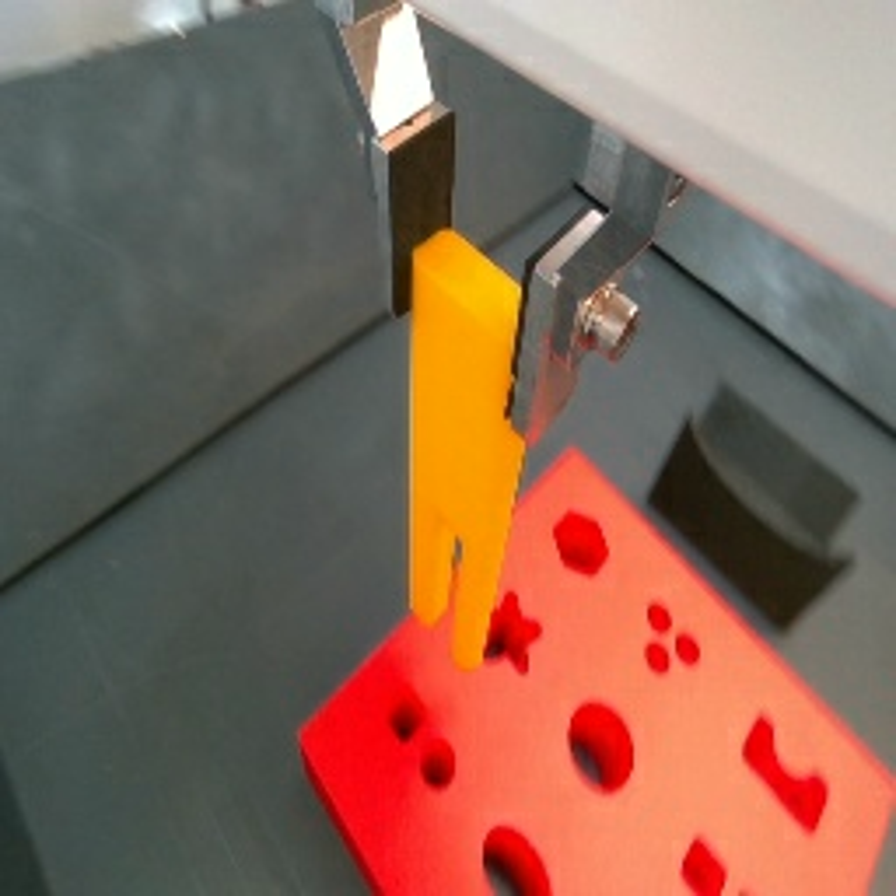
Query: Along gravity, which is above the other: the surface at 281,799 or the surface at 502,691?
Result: The surface at 502,691.
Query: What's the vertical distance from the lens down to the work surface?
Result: 33.9 centimetres.
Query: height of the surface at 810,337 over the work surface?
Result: 1.7 centimetres.
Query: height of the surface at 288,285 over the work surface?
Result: 4.8 centimetres.
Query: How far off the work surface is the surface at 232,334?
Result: 4.2 centimetres.
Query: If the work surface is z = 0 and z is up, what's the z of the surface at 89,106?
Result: 14.5 centimetres.
